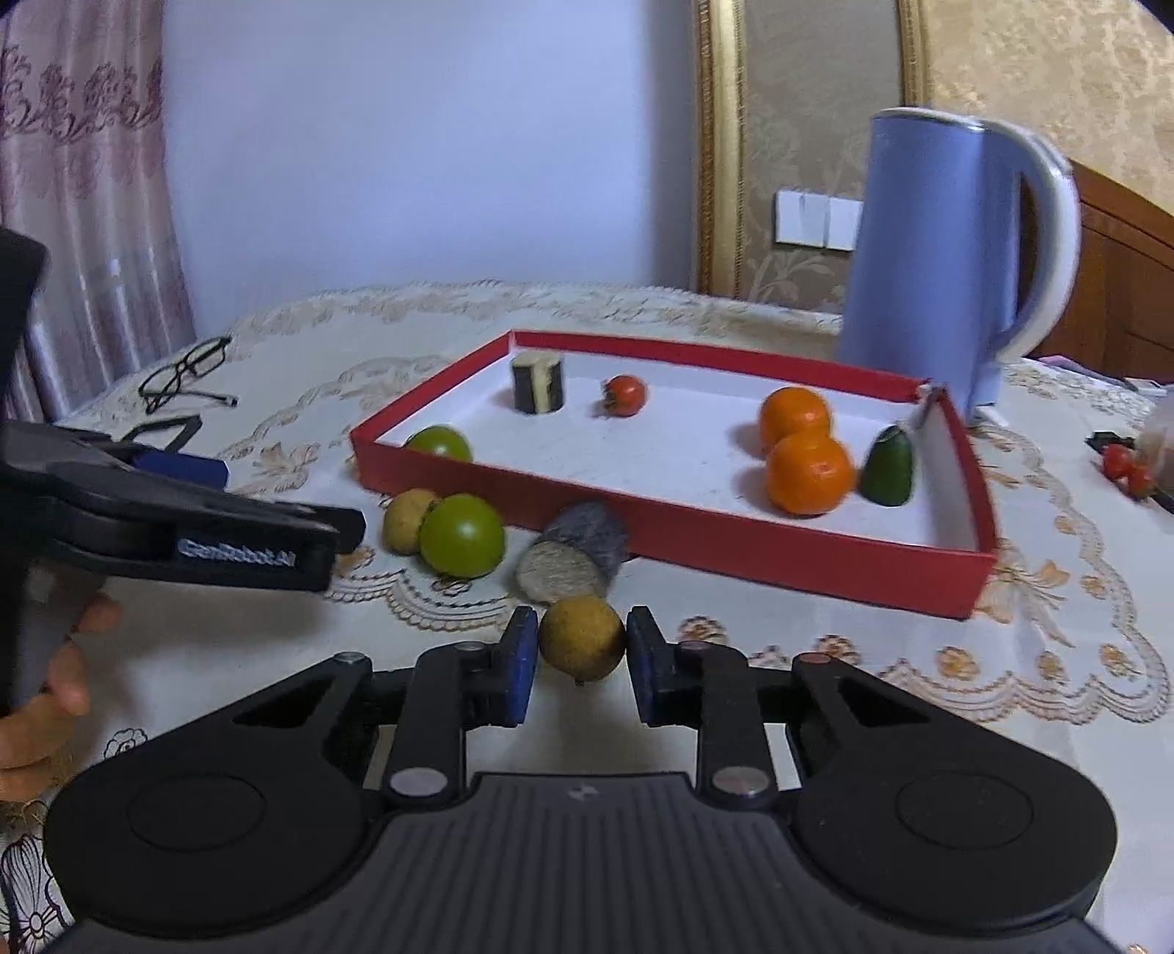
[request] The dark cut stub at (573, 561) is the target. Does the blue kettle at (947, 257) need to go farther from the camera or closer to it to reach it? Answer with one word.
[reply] closer
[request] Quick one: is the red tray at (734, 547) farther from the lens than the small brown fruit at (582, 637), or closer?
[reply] farther
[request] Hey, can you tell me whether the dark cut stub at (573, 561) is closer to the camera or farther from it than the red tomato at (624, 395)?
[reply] closer
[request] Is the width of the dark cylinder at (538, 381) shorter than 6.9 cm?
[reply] yes
